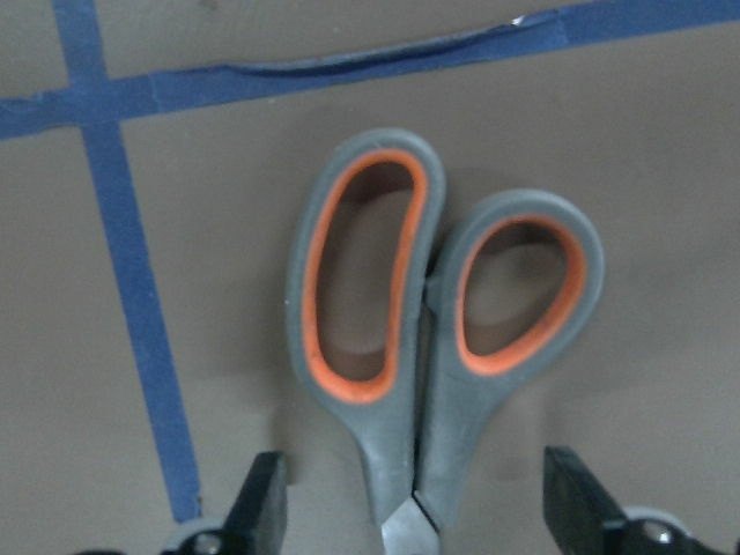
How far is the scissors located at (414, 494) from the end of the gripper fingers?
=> 1.2 centimetres
